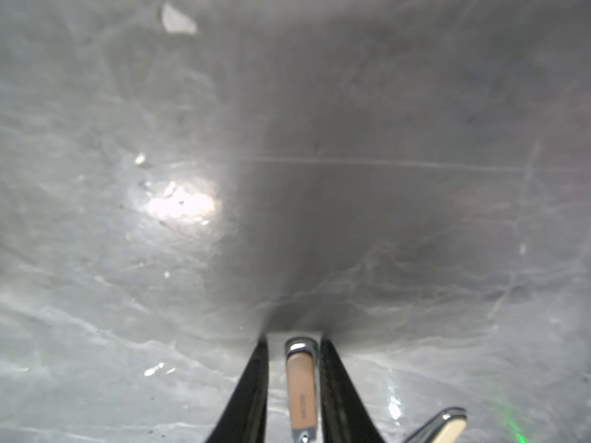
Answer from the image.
How far is point 366,191 from where the picture was taken in inches? -> 2.6 inches
Less than 7 inches between the lens and point 236,247? -> yes
Of point 481,388 and point 505,239, which has the smaller depth? -> point 505,239
I'd like the distance from the camera to point 376,179. Report lengths in inches. -> 2.5 inches
Between point 489,336 and point 118,427, which is at greater depth? -> point 118,427
